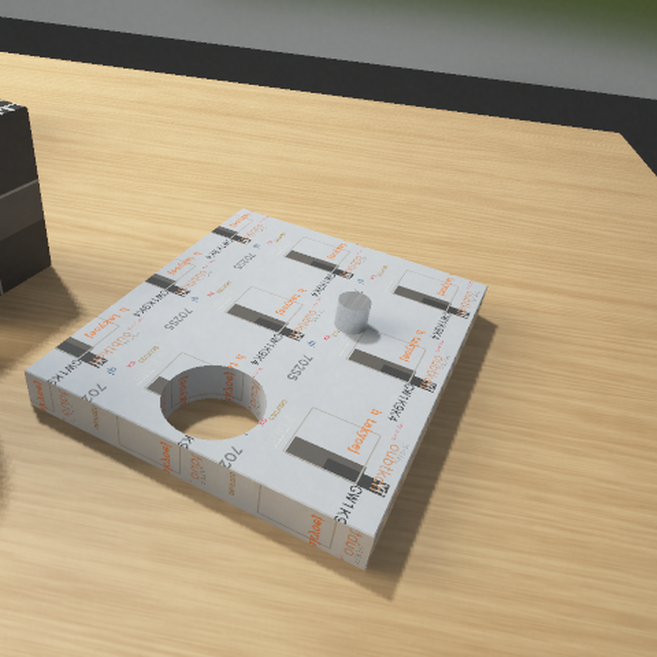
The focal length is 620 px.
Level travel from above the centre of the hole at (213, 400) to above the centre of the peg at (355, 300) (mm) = 85 millimeters
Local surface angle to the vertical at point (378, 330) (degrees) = 90°
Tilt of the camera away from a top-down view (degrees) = 54°
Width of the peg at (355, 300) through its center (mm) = 16 millimeters
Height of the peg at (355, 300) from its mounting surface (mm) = 14 millimeters
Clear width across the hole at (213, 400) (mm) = 43 millimeters
